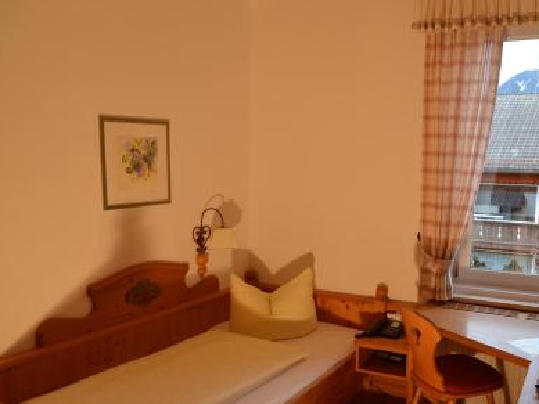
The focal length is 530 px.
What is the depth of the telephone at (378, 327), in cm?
323.4
